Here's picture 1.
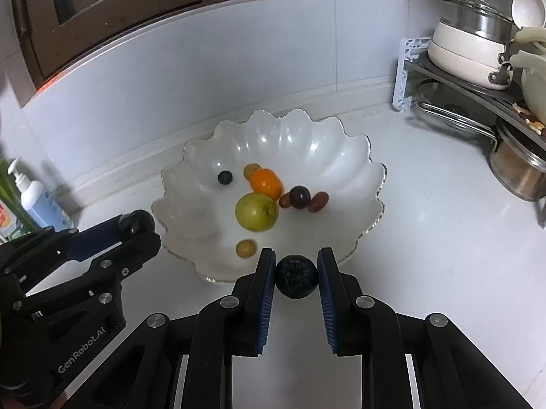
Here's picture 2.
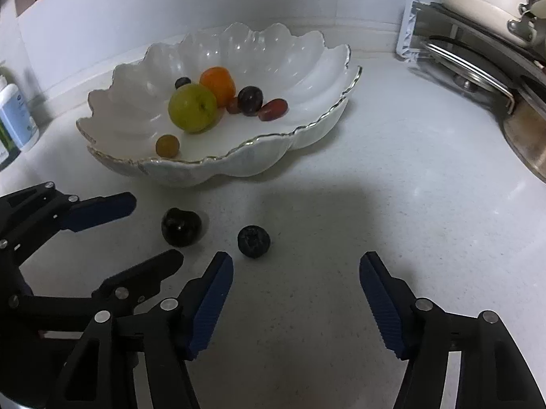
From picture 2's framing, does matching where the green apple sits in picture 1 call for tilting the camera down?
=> no
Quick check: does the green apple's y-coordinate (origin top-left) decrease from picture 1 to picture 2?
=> yes
